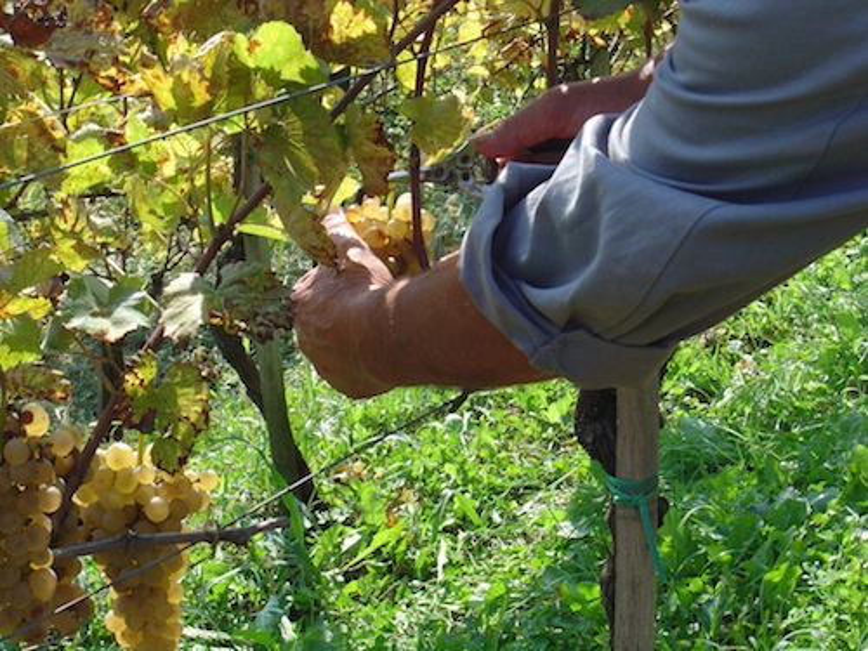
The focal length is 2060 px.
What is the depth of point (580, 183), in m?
1.337
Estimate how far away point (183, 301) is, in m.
1.431
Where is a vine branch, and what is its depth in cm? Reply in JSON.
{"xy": [170, 539], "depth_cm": 153.1}
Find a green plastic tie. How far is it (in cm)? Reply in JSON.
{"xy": [639, 502], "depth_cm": 192.2}
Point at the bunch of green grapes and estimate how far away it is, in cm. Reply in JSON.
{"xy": [391, 231], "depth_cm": 173.1}
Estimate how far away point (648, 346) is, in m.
1.374
